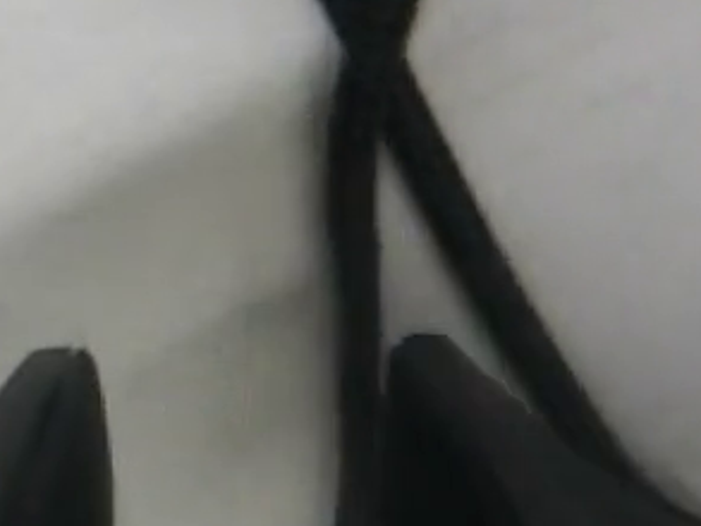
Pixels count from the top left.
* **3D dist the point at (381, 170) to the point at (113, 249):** 1.4 inches
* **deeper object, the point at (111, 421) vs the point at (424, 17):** The point at (111, 421)
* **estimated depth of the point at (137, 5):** 5.5 inches
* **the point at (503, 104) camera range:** 5.6 inches
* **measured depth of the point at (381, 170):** 5.7 inches
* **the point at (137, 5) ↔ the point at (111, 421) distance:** 2.3 inches
